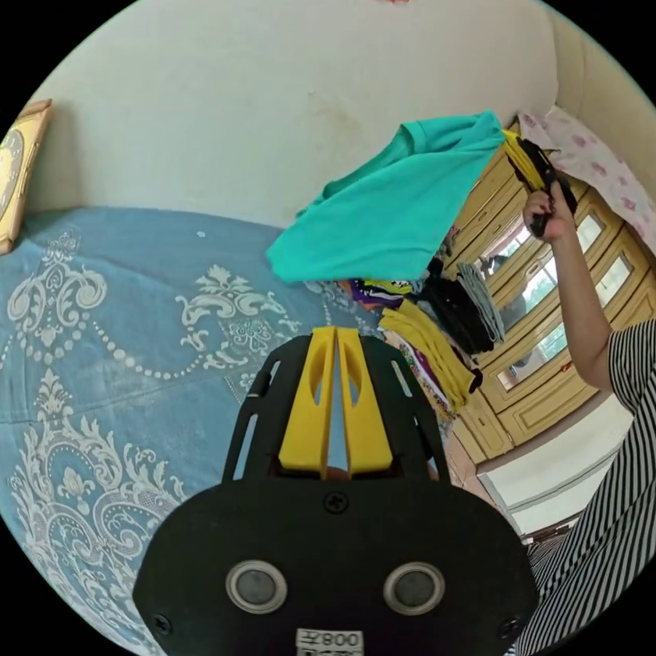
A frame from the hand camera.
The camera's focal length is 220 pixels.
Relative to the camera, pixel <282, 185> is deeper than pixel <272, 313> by 30.3 centimeters.
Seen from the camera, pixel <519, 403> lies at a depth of 185.2 centimeters.
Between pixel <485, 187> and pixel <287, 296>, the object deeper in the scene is pixel <485, 187>.
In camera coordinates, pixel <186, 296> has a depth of 56.1 centimeters.
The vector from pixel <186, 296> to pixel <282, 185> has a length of 84.7 centimeters.
